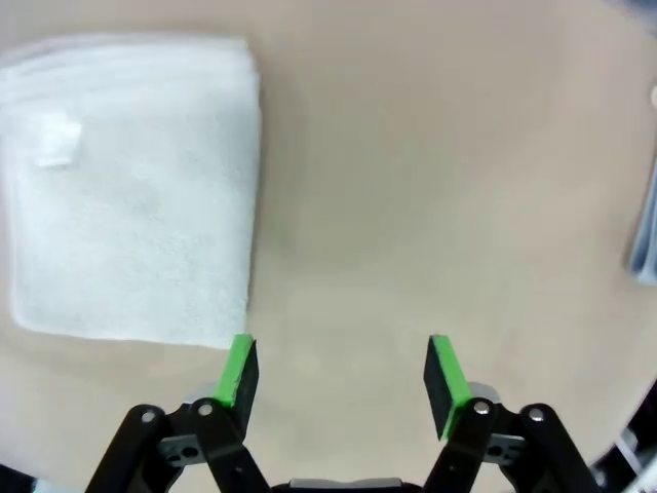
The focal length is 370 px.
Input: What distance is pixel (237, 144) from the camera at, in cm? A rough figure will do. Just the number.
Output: 20
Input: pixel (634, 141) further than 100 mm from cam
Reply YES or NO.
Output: YES.
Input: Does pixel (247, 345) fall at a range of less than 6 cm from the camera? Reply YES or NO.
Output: NO.
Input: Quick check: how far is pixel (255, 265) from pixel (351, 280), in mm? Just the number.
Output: 67
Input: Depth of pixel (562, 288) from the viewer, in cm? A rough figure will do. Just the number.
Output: 28
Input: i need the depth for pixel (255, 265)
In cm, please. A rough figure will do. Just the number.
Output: 25
